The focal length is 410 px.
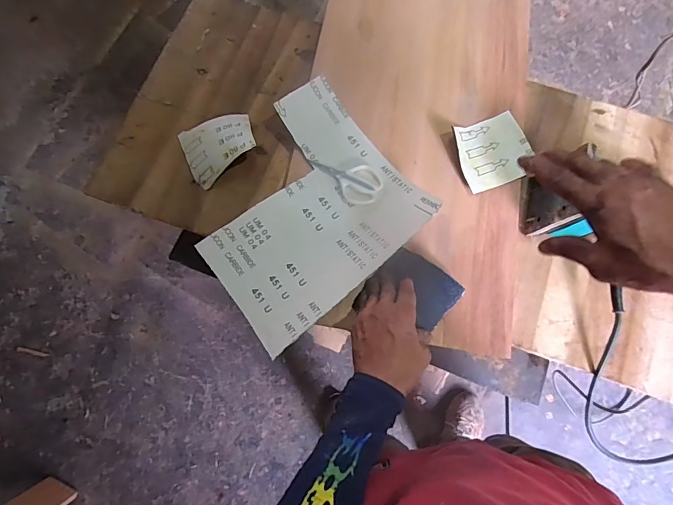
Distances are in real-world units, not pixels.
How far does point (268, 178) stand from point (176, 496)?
3.617 feet

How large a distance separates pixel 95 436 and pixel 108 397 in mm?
121

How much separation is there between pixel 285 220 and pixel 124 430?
110.8 cm

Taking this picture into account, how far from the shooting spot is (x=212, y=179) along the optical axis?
24.92 inches

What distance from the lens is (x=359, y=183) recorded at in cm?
60.7

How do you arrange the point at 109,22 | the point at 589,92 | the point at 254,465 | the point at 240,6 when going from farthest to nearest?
the point at 109,22, the point at 589,92, the point at 254,465, the point at 240,6

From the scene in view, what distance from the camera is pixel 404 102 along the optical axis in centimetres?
65.3

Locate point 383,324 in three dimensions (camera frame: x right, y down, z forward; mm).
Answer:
(52, 80, 450)

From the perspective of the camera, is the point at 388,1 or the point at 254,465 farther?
the point at 254,465

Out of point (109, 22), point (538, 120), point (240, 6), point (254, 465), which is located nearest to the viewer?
point (538, 120)

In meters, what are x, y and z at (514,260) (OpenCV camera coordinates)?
(0.256, 0.011, 0.586)

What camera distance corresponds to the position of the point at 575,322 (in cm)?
57.4

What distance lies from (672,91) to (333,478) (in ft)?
6.876

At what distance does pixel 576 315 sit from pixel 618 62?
1.671 metres

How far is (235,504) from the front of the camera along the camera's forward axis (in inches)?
48.26

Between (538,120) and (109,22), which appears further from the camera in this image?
(109,22)

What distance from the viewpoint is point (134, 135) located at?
67.9cm

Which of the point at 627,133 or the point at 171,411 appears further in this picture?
the point at 171,411

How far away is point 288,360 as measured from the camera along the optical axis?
4.351ft

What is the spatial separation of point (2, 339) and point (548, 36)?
2408mm

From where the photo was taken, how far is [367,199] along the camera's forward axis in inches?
23.59

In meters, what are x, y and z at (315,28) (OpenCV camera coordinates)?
(-0.037, -0.406, 0.737)

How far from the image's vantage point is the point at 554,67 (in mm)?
1698
